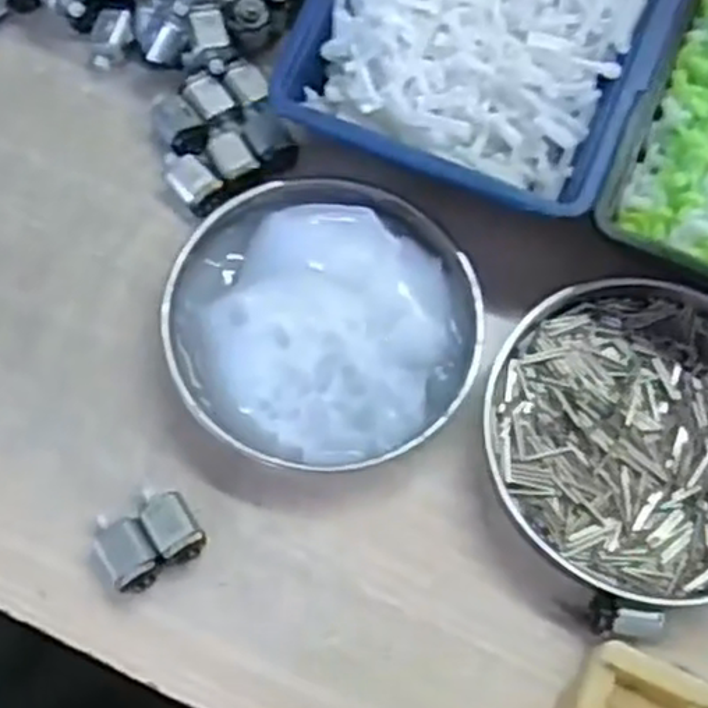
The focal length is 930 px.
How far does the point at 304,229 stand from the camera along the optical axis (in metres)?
0.408

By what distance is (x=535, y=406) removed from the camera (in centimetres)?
39.8

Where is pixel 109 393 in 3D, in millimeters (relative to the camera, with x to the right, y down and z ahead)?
(-104, 17, 396)

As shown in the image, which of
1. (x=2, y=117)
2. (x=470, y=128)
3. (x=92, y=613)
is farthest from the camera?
(x=2, y=117)

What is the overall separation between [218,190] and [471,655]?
228 millimetres

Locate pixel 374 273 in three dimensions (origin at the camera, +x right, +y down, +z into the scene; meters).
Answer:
(0.008, -0.033, 0.386)

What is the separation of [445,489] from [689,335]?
12.6 centimetres

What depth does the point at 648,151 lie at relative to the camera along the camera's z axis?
0.403 metres

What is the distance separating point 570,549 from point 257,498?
0.129 meters

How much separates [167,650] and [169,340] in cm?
12.4

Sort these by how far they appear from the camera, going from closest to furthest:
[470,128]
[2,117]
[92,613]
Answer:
[92,613], [470,128], [2,117]

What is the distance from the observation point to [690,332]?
16.09 inches

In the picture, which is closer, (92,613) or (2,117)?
(92,613)

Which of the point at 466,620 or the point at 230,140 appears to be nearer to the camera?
the point at 466,620

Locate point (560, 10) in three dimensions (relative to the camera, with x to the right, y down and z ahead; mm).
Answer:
(89, -148, 403)

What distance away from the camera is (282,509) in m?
0.385

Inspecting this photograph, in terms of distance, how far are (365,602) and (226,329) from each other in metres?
0.125

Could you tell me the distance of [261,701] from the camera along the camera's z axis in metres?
0.358

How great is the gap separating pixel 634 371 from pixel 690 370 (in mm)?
24

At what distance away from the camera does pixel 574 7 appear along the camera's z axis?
40.2 centimetres

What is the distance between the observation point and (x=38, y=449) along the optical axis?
38.7 cm

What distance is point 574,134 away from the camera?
0.402 meters

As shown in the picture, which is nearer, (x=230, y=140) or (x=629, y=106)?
(x=629, y=106)
